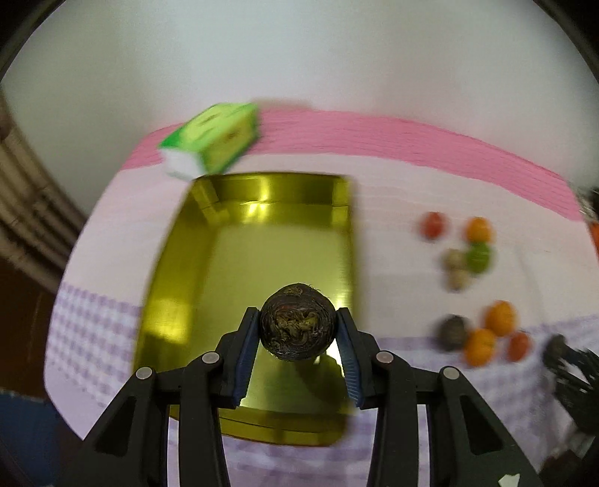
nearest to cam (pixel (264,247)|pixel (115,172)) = pixel (264,247)
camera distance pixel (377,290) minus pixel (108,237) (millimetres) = -54
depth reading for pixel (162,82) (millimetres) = 316
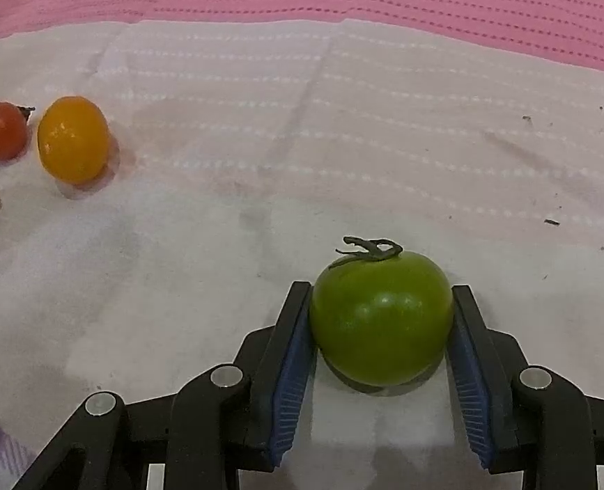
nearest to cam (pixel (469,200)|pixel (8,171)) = pixel (469,200)
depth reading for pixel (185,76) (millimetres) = 209
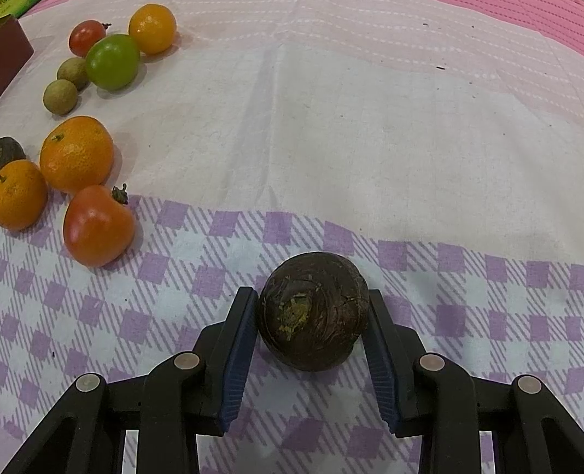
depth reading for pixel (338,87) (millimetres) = 175
